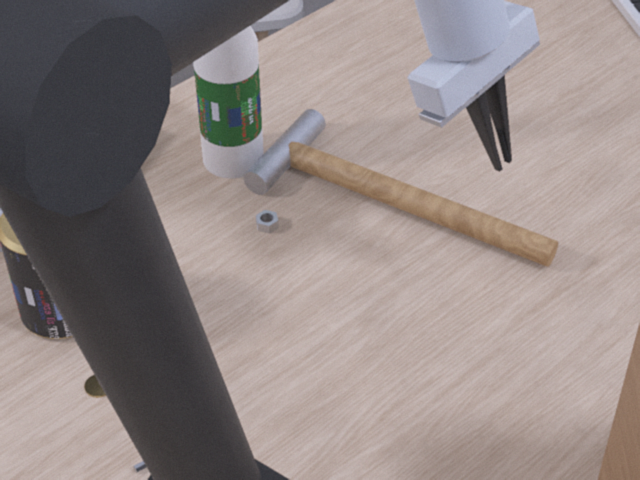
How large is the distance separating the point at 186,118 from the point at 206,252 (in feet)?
0.642

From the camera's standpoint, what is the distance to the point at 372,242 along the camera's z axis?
1124mm

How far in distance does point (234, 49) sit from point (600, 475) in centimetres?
48.4

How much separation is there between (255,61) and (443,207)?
21.7cm

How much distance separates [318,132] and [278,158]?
0.215 feet

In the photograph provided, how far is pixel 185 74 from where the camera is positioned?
105.68 inches

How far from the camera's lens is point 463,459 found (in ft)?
3.129

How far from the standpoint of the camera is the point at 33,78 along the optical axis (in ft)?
1.321

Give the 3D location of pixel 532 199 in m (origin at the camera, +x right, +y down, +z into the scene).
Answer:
(0.202, -0.039, 1.164)

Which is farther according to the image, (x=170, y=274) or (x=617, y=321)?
(x=617, y=321)

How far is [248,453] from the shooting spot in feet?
2.336

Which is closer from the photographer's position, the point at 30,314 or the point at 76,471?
the point at 76,471

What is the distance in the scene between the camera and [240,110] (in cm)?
113.2

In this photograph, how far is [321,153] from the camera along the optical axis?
1.175 metres

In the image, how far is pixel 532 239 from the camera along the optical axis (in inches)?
42.92

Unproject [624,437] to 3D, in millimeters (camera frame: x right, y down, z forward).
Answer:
(202, 131, 812)

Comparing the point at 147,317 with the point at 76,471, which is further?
the point at 76,471
